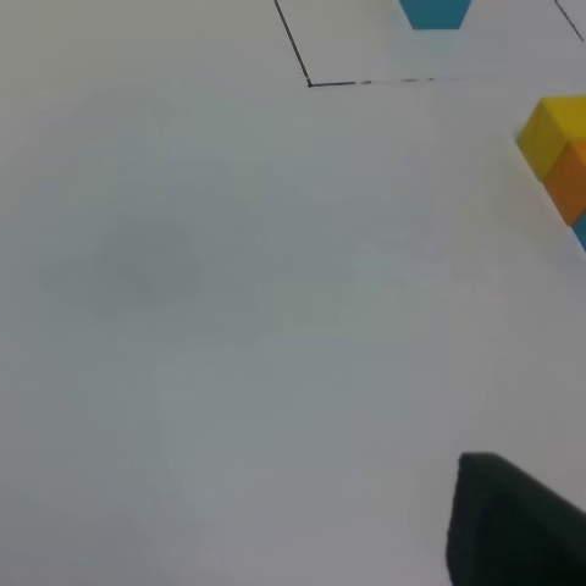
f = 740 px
I want to know the distance between the gripper fingertips and the yellow cube at (549, 133).
=> 43.3 centimetres
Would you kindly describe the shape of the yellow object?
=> The yellow object is shaped like a block or cube.
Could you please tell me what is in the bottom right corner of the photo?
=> A dark, blurry gripper finger
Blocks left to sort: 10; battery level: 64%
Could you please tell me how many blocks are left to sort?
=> 10 blocks
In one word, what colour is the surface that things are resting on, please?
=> White
